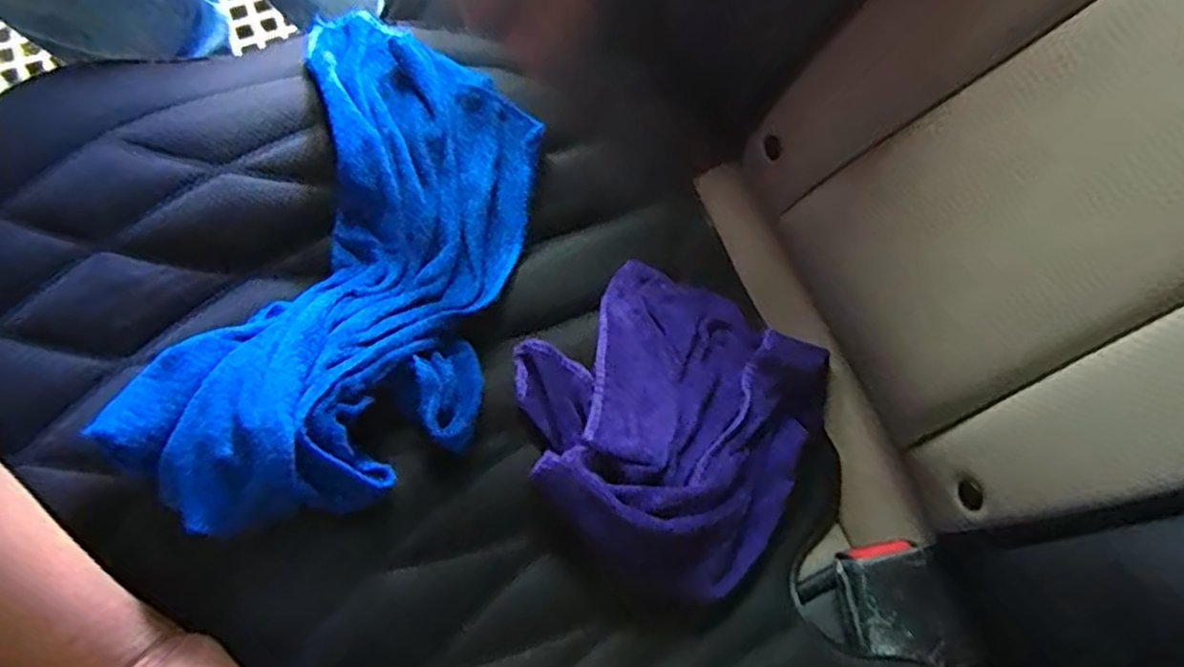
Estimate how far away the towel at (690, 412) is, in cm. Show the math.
Endpoints: (515, 352), (792, 492)
Actual size ≈ 18.7 cm
Apparent size = sqrt((792 - 515)^2 + (492 - 352)^2) = 310 px
Focal length ≈ 720 px
Distance = focal length * actual size / apparent size = 720 * 18.7 / 310 = 43.4 cm
